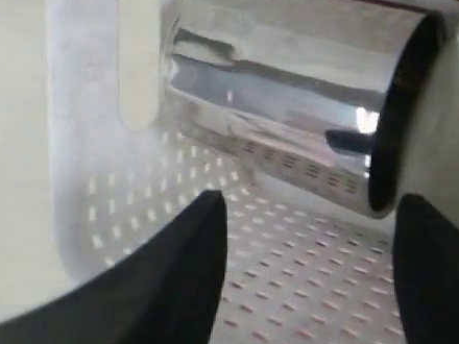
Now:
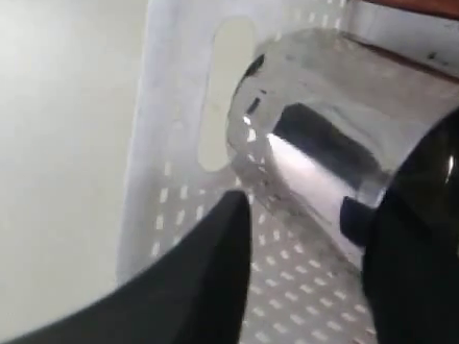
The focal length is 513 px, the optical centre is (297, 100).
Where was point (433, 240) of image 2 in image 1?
on the gripper
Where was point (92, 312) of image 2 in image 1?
on the gripper
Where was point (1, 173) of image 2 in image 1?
out of view
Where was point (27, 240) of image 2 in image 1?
out of view
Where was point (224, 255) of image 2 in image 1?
on the gripper
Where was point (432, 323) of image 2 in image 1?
on the gripper
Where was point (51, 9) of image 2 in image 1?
out of view
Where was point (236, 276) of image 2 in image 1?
on the gripper
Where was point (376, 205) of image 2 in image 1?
on the gripper
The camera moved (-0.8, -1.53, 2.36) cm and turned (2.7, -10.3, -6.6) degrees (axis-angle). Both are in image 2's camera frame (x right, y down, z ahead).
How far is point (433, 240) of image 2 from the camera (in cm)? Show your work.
Same point in image 1: it moves with the camera, so can't triangulate
Depth ~ 9.4 cm
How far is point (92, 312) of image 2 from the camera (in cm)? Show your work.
Same point in image 1: it moves with the camera, so can't triangulate
Depth ~ 6.7 cm
